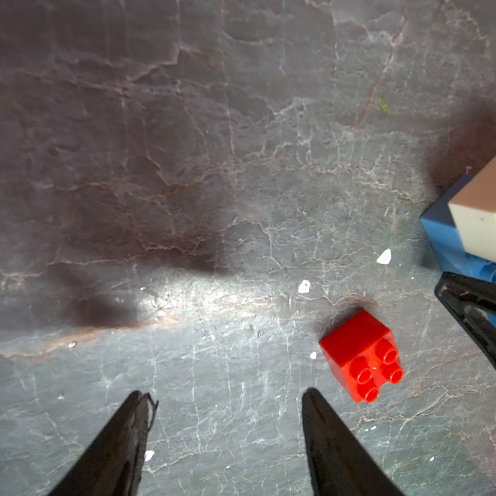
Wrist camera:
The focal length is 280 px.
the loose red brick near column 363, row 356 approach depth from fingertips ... 3.9 cm.
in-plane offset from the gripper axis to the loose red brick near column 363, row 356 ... 7.0 cm to the right, 2.1 cm down.
